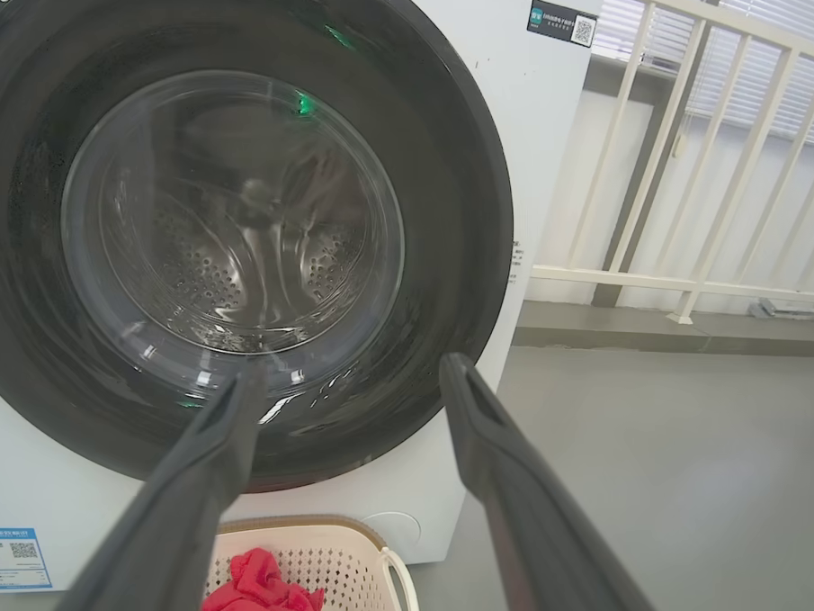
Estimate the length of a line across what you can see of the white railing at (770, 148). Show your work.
Real span ≈ 91.8 cm
Edge pixels: (733, 295), (800, 36)
Apparent span = √((800 - 733)² + (295 - 36)²) = 268 px
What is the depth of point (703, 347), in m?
1.641
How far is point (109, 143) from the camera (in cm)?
35.3
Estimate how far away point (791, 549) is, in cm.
78.7
